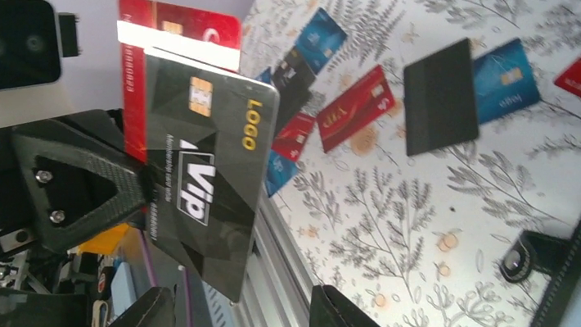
Prompt: If something were placed exactly halfway between the black VIP credit card at x=210, y=106 and the blue card at x=506, y=93, would it appear to the right of the black VIP credit card at x=210, y=106?
Response: yes

Prompt: For the red VIP card at x=367, y=101 and the black VIP credit card at x=210, y=106 to be equally far from the camera by moving only the red VIP card at x=367, y=101, should the red VIP card at x=367, y=101 go toward the camera or away from the camera?
Response: toward the camera

Prompt: With pixel x growing to the right, is the x of the black VIP credit card at x=210, y=106 minus the x of the red VIP card at x=367, y=101 positive or negative?
Response: negative

Prompt: Were the two exactly the same model, which would appear tinier in this gripper's view, the blue card at x=506, y=93 or the black VIP credit card at x=210, y=106?
Response: the blue card

Prompt: Would a robot be mistaken if it reported that the blue card at x=506, y=93 appears left of the red VIP card at x=367, y=101 in the camera image?
Response: yes

